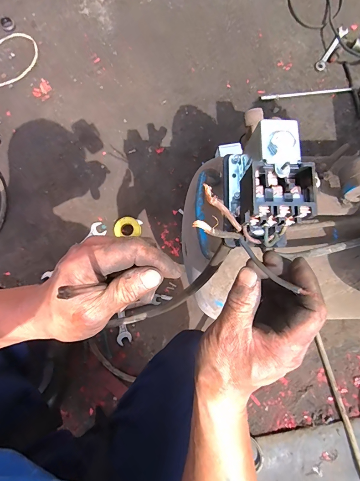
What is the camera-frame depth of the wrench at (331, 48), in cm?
95.8
